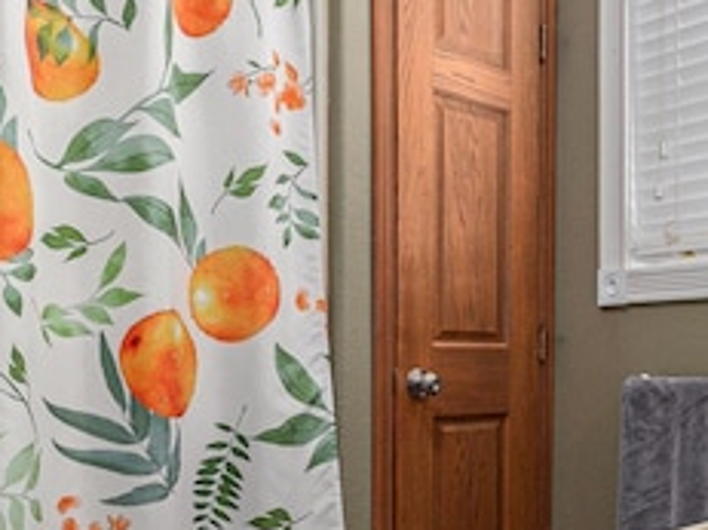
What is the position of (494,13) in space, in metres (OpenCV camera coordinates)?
(0.36, -0.61, 2.19)

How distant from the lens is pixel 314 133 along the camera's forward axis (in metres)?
1.92

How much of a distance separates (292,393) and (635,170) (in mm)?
959

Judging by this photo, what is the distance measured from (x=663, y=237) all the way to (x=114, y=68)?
46.2 inches

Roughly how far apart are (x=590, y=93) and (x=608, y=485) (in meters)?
0.98

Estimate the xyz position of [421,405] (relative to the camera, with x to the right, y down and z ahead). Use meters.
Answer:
(0.16, 0.32, 1.96)

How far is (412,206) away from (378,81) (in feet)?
0.91

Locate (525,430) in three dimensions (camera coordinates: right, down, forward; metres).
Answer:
(0.44, 0.42, 2.13)

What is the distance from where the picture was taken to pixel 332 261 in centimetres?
191

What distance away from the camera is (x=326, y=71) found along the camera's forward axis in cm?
196

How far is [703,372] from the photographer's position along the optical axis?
1.82 metres

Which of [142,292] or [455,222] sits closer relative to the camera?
[142,292]

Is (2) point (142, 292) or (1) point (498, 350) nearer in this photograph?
(2) point (142, 292)

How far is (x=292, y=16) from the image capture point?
191 cm

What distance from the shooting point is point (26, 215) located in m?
1.55

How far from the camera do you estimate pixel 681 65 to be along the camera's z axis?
1.93 m

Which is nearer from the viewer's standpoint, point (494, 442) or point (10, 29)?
point (10, 29)

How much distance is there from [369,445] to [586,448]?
1.92ft

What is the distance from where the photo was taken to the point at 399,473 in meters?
1.91

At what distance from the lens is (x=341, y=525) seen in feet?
5.82

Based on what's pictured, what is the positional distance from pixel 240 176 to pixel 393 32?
506 millimetres
